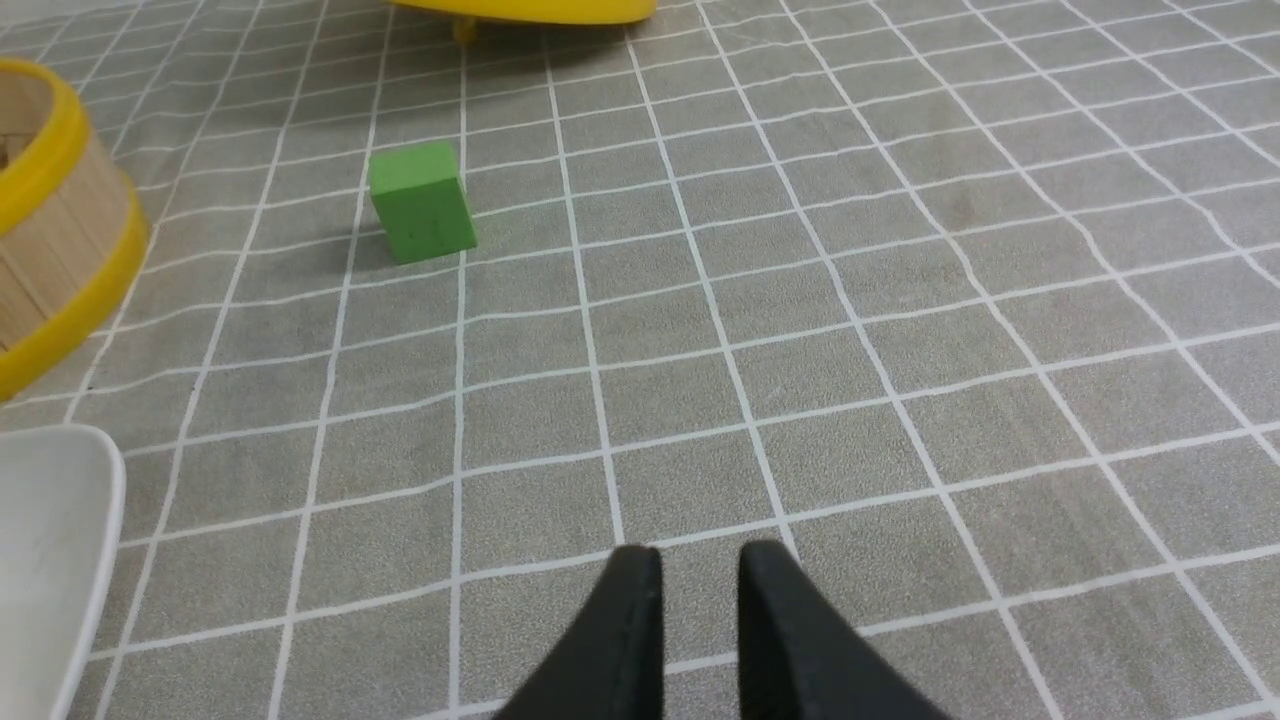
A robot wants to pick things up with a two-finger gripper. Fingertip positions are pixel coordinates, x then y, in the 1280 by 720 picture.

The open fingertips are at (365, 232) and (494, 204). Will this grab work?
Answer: Yes

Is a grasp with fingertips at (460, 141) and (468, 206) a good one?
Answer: No

